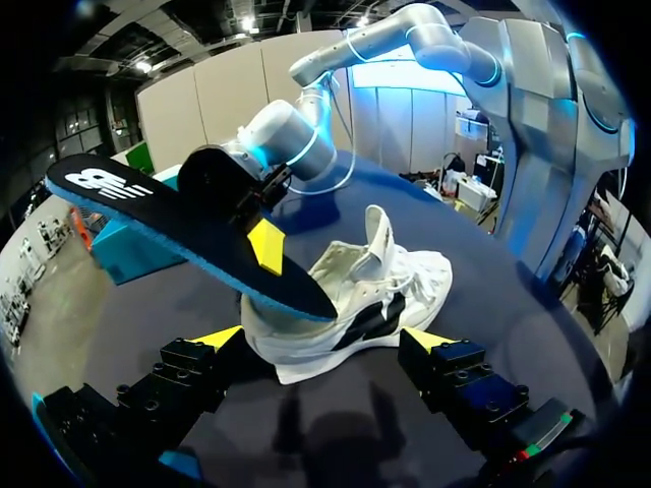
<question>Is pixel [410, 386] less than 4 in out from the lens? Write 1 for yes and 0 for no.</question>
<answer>0</answer>
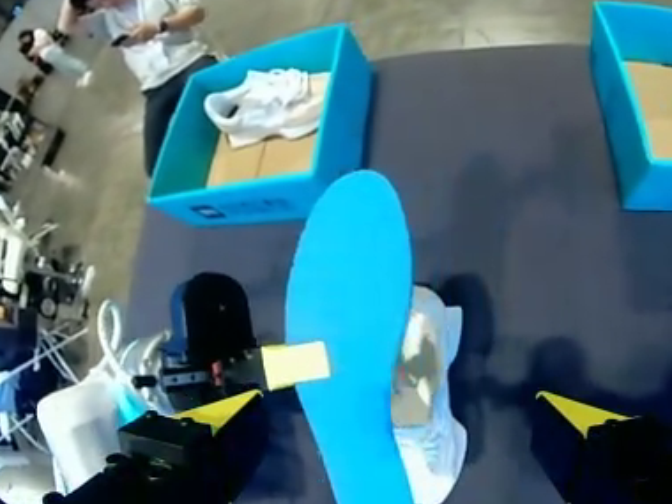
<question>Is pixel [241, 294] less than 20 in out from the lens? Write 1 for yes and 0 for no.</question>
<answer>1</answer>
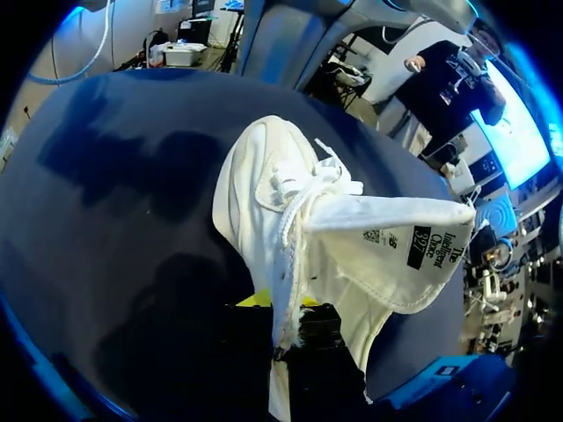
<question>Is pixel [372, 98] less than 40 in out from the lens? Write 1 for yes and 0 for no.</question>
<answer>0</answer>
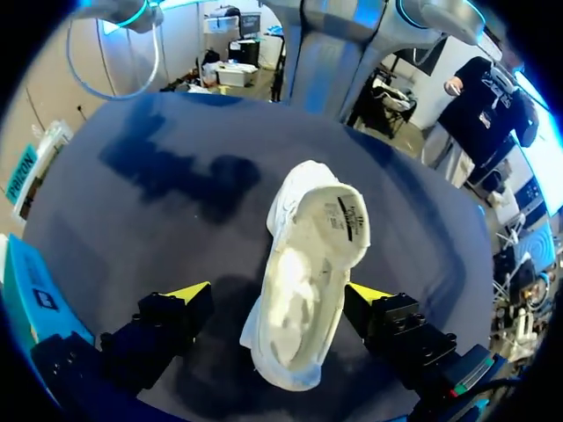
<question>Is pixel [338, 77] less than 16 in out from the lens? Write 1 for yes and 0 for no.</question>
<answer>0</answer>
